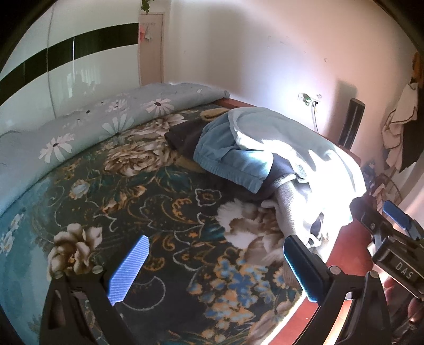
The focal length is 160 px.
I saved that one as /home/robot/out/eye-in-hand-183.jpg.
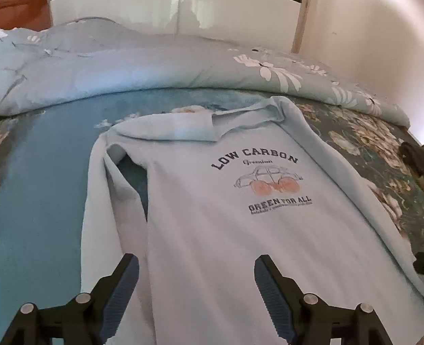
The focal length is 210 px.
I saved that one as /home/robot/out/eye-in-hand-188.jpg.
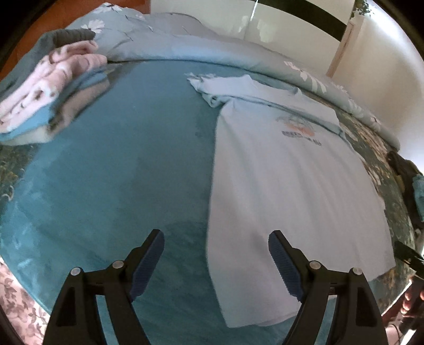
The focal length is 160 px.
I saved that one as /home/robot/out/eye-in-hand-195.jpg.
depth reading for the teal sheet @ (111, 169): 0.160 m
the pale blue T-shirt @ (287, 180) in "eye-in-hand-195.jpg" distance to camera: 0.185 m
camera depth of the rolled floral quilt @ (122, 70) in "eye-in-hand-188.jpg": 0.440 m
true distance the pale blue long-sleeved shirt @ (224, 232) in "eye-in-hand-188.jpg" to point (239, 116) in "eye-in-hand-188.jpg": 0.247 m
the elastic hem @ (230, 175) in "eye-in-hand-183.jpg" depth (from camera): 0.272 m
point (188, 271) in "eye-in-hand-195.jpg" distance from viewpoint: 0.119 m
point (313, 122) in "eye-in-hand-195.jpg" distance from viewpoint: 0.298 m
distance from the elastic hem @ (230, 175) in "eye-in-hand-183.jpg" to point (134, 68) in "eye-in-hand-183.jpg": 1.895 m
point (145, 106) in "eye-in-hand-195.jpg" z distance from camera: 0.242 m
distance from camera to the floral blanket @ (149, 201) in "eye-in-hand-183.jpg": 0.298 m
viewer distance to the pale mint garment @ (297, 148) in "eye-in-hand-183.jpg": 0.237 m
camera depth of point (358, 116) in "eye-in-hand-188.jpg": 0.586 m
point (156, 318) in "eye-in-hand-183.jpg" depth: 0.153 m
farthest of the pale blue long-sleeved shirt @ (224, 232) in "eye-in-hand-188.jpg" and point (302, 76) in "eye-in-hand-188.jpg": Point (302, 76) in "eye-in-hand-188.jpg"
